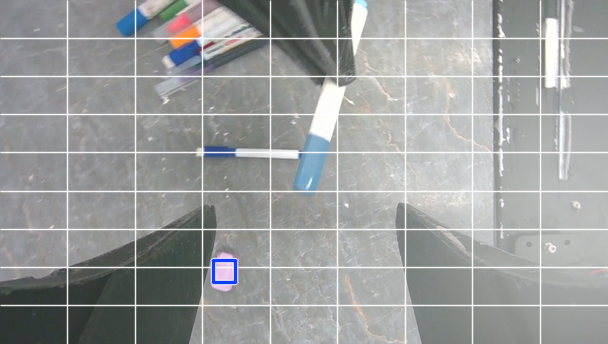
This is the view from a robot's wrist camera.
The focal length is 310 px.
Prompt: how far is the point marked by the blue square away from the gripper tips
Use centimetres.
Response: 22.1

